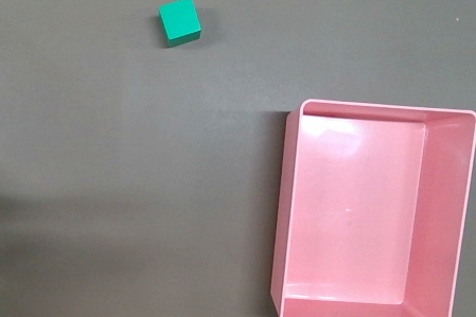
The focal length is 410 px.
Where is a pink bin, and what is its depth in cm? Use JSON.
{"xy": [377, 174], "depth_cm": 64.9}
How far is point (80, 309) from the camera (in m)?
0.68
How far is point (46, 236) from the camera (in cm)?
66.1
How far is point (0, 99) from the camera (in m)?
0.64
